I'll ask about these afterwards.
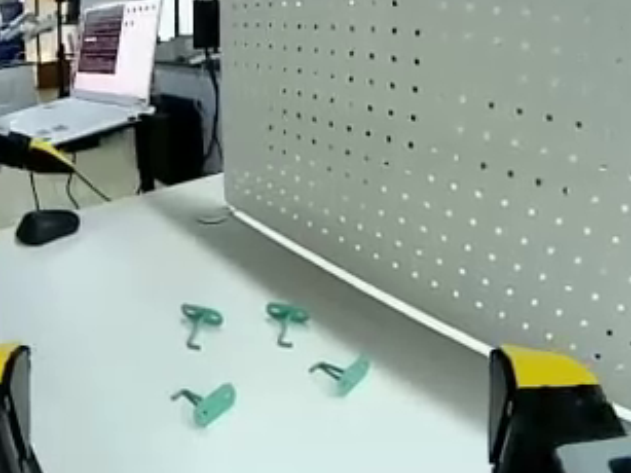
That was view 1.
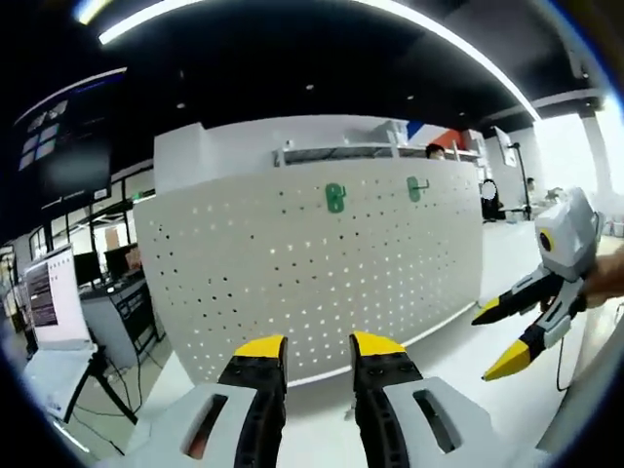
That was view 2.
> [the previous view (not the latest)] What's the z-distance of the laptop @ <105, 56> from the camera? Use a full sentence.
The distance from the camera to the laptop @ <105, 56> is 82.2 cm.
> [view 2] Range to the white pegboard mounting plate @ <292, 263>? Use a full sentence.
Along the camera's viewing axis, the white pegboard mounting plate @ <292, 263> is 29.7 cm out.
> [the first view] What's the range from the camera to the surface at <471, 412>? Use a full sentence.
The depth of the surface at <471, 412> is 33.7 cm.
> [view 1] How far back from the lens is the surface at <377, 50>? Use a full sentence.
The distance from the camera to the surface at <377, 50> is 38.4 cm.
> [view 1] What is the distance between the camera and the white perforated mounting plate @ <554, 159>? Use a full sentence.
Seen from the camera, the white perforated mounting plate @ <554, 159> lies at a depth of 30.1 cm.
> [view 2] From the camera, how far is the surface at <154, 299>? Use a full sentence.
The surface at <154, 299> is at a depth of 24.9 cm.
